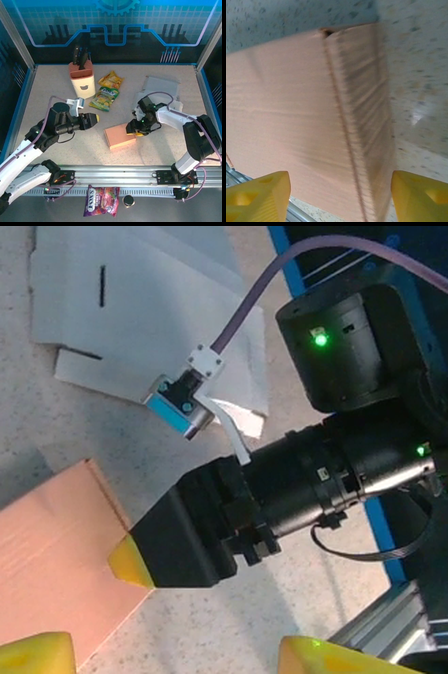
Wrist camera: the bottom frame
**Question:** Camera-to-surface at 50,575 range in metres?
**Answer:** 0.302

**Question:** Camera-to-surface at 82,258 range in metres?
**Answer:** 0.427

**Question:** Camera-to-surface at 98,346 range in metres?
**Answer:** 0.421

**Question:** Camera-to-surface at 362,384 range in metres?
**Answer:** 0.288

